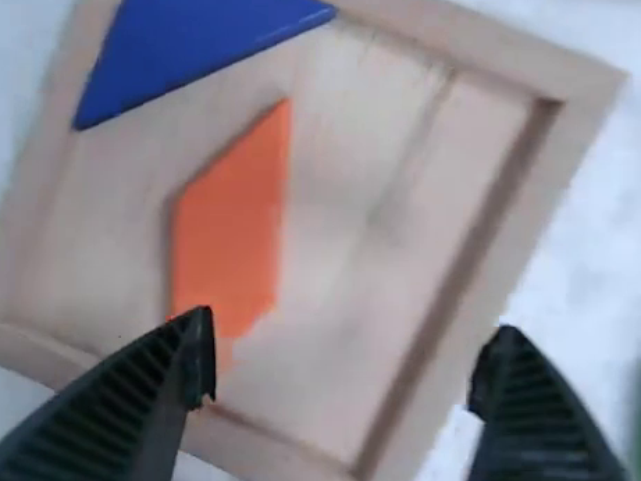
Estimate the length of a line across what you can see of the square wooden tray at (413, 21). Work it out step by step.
Actual span ~ 13.0 cm
Opposite edges: (42, 96), (502, 308)
Apparent span = sqrt((502 - 42)**2 + (308 - 96)**2) = 507 px
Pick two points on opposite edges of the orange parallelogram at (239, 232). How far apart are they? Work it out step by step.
Actual span ~ 2.9 cm
Opposite edges: (170, 226), (281, 236)
Apparent span = sqrt((281 - 170)**2 + (236 - 226)**2) = 111 px
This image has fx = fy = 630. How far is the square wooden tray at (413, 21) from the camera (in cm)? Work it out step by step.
Depth = focal length * actual span / apparent span = 630 * 13.0 / 507 = 16.2 cm
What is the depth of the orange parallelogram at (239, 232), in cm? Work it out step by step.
Depth = focal length * actual span / apparent span = 630 * 2.9 / 111 = 16.5 cm
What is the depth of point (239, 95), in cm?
15.9
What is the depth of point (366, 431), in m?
0.169
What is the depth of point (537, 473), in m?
0.085
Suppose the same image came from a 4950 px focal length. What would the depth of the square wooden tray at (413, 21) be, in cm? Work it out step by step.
Depth = focal length * actual span / apparent span = 4950 * 13.0 / 507 = 126.9 cm
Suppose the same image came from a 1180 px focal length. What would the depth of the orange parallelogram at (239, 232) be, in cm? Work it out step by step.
Depth = focal length * actual span / apparent span = 1180 * 2.9 / 111 = 30.8 cm
